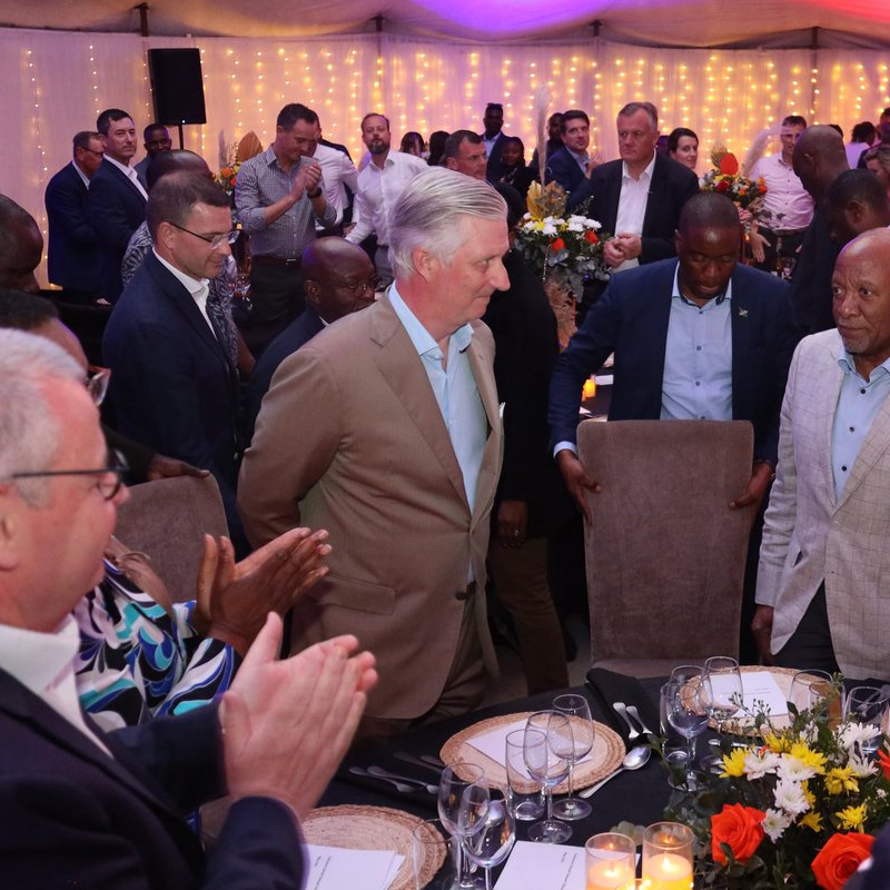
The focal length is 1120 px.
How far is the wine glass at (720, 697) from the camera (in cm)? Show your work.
Opposite edges: (713, 656), (721, 731)
True size ~ 14.9 cm
Size in pixels = sqrt((721 - 713)**2 + (731 - 656)**2) = 75 px
Depth = focal length * true size / size in pixels = 1120 * 14.9 / 75 = 222.5 cm
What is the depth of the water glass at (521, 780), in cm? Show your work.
Opposite edges: (524, 727), (524, 822)
True size ~ 16.8 cm
Size in pixels = 822 - 727 = 95 px
Depth = focal length * true size / size in pixels = 1120 * 16.8 / 95 = 198.1 cm
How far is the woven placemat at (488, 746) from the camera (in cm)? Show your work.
Opposite edges: (440, 750), (626, 751)
True size ~ 35.0 cm
Size in pixels = sqrt((626 - 440)**2 + (751 - 750)**2) = 186 px
Depth = focal length * true size / size in pixels = 1120 * 35.0 / 186 = 210.8 cm
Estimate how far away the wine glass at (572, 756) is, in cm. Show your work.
Opposite edges: (572, 694), (576, 821)
True size ~ 22.1 cm
Size in pixels = sqrt((576 - 572)**2 + (821 - 694)**2) = 127 px
Depth = focal length * true size / size in pixels = 1120 * 22.1 / 127 = 194.9 cm
